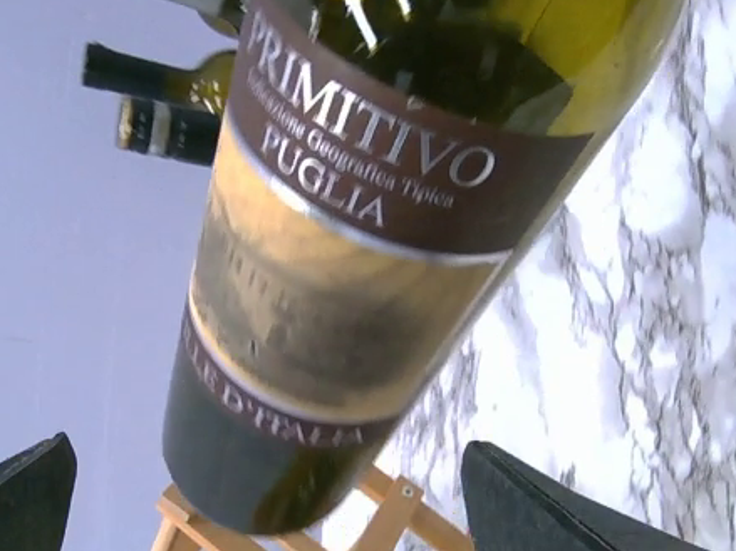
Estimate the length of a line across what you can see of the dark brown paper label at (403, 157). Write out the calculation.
Physical span ~ 6.1 cm
Edges: (234, 80), (535, 217)
Apparent span = sqrt((535 - 234)**2 + (217 - 80)**2) = 331 px
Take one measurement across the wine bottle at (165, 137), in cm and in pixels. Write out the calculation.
Physical span ~ 2.6 cm
Edges: (162, 156), (172, 107)
Apparent span = sqrt((172 - 162)**2 + (156 - 107)**2) = 50 px
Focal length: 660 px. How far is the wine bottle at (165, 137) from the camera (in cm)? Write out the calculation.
Distance from the camera = focal length * physical span / apparent span = 660 * 2.6 / 50 = 34.3 cm
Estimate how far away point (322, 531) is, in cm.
71.8
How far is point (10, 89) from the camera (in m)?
0.60
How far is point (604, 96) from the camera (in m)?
0.10
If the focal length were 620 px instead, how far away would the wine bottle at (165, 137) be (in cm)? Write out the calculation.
Distance from the camera = focal length * physical span / apparent span = 620 * 2.6 / 50 = 32.2 cm
